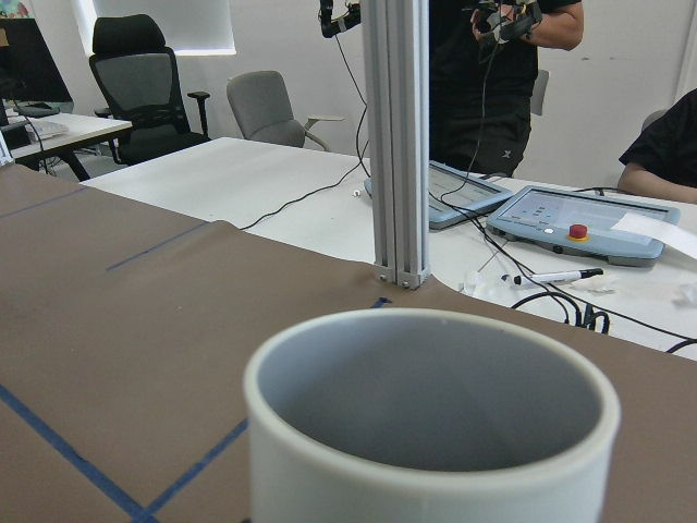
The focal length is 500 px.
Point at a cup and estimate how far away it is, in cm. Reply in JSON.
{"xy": [393, 414], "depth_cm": 14.8}
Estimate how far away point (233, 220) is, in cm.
113.1
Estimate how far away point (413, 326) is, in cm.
14.2
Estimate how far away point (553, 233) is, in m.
0.888
